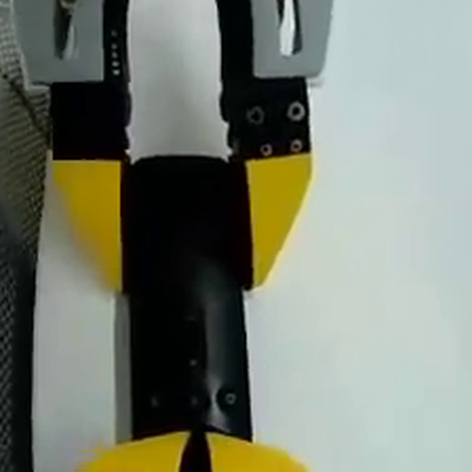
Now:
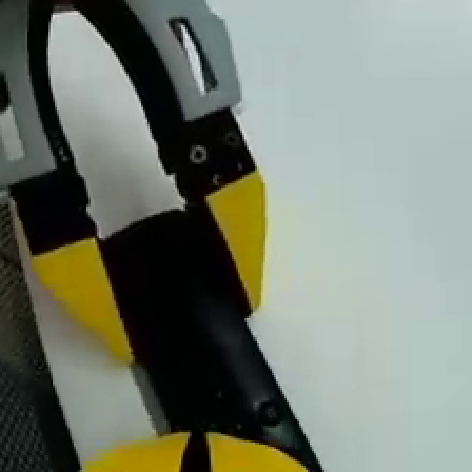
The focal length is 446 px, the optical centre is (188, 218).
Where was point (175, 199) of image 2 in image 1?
[221, 146]
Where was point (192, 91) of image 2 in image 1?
[272, 48]
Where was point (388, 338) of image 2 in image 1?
[368, 363]
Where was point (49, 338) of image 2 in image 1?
[46, 239]
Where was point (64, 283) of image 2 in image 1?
[76, 195]
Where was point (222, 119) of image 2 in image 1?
[293, 86]
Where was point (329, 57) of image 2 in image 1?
[428, 59]
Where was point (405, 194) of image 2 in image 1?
[446, 228]
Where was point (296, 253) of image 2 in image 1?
[315, 243]
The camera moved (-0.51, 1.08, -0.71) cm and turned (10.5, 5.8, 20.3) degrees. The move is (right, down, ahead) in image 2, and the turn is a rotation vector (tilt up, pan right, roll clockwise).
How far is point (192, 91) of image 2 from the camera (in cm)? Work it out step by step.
In image 1: (272, 48)
Lens distortion: too large to triangulate
Depth ≈ 13.9 cm
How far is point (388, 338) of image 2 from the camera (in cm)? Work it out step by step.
In image 1: (368, 363)
Lens distortion: too large to triangulate
Depth ≈ 15.5 cm
